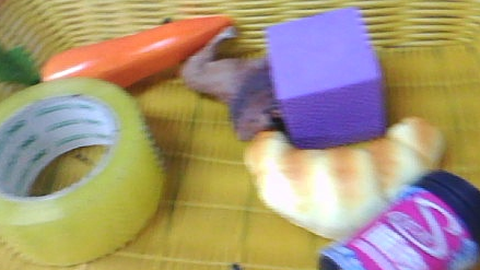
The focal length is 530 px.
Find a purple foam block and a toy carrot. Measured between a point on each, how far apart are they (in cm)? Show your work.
Purple foam block: pixel (326, 77), depth ≈ 30.4 cm
Toy carrot: pixel (136, 48), depth ≈ 38.2 cm
Difference in the image plane ≈ 13.2 cm
Depth difference = 38.2 - 30.4 = 7.8 cm
Straight-line distance = √(difference in the image plane² + depth difference²) = √(13.2² + 7.8²) = 15.3 cm
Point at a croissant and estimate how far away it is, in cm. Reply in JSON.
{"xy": [343, 176], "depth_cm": 28.4}
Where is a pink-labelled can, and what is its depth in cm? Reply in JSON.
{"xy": [414, 246], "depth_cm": 24.4}
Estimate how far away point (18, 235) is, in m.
0.294
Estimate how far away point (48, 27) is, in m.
0.429
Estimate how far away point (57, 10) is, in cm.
42.7
